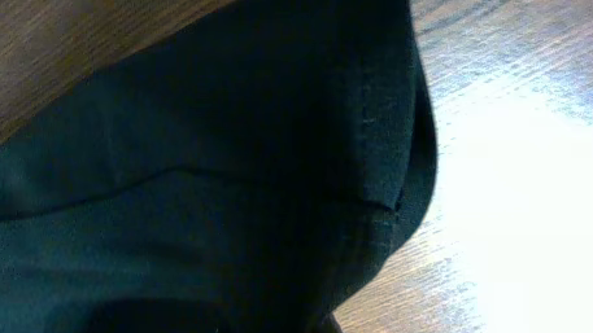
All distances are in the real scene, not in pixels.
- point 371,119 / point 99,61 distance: 4.6 inches
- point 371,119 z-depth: 5.7 inches
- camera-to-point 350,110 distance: 5.7 inches
